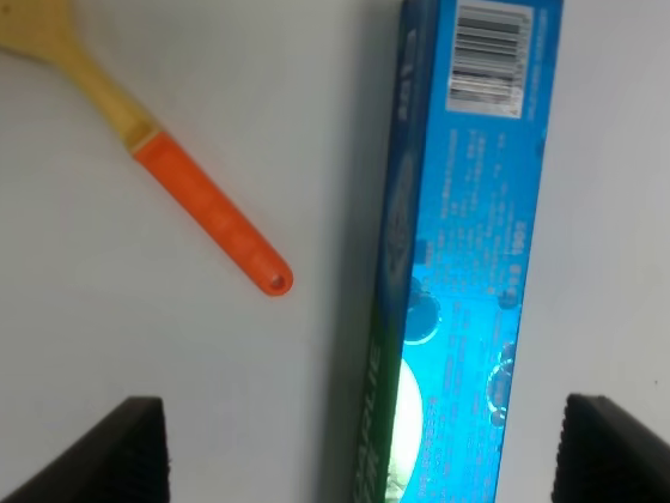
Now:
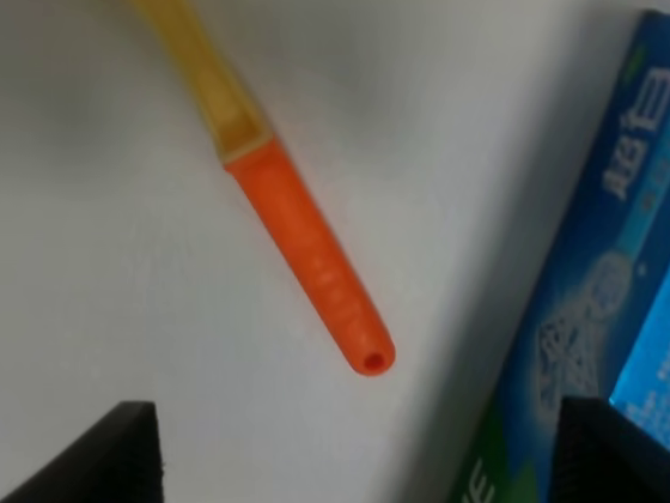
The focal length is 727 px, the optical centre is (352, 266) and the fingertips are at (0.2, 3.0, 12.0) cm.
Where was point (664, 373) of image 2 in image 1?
[444, 214]
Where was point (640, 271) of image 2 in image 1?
[416, 156]
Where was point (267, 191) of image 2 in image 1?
[167, 170]
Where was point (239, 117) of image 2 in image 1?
[137, 124]
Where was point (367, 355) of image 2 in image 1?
[272, 279]
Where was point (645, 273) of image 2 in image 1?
[418, 156]
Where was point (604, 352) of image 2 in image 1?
[408, 218]
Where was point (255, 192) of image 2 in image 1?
[159, 172]
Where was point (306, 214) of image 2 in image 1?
[199, 181]
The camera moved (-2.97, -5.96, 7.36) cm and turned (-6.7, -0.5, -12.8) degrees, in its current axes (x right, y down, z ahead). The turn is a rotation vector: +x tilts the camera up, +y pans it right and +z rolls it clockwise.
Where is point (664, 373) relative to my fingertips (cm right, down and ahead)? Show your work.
Same point in image 1: (444, 214)
Lens distortion: small
With the camera's turn undone = (444, 214) rotated by (6.7, 0.5, 12.8) degrees = (471, 151)
Parallax in y = 151 − 373 = -222 px
Pixels from centre = 151 − 266 = -115 px
Depth = (focal length × move down − pixels from centre × move ahead) ÷ parallax = (727 × (-5.96) − (-115) × 7.36) ÷ (-222) = (-4332.92 − (-846.4)) ÷ (-222) = -3486.52 ÷ (-222) = 15.7 cm
Right of the camera = (x − centre x) × depth ÷ focal length = (664 − 352) × 15.7 ÷ 727 = 6.7 cm
Down from the camera = (y − centre y) × depth ÷ focal length = (373 − 266) × 15.7 ÷ 727 = 2.3 cm
From the fingertips = (right, down, depth) − fingertips = (6.7, 2.3, 15.7) − (0.2, 3.0, 12.0) = (6.5, -0.7, 3.7) cm
Would closing now pinch that exact spot? no
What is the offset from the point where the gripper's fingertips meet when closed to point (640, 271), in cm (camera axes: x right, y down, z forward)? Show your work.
Same point in image 1: (416, 156)
Lens distortion: small
With the camera's turn undone = (416, 156) rotated by (6.7, 0.5, 12.8) degrees = (457, 86)
Parallax in y = 86 − 271 = -185 px
Pixels from centre = 86 − 266 = -180 px
Depth = (focal length × move down − pixels from centre × move ahead) ÷ parallax = (727 × (-5.96) − (-180) × 7.36) ÷ (-185) = (-4332.92 − (-1324.8)) ÷ (-185) = -3008.12 ÷ (-185) = 16.3 cm
Right of the camera = (x − centre x) × depth ÷ focal length = (640 − 352) × 16.3 ÷ 727 = 6.5 cm
Down from the camera = (y − centre y) × depth ÷ focal length = (271 − 266) × 16.3 ÷ 727 = 0.1 cm
From the fingertips = (right, down, depth) − fingertips = (6.5, 0.1, 16.3) − (0.2, 3.0, 12.0) = (6.3, -2.9, 4.3) cm
Would closing now pinch that exact spot? no
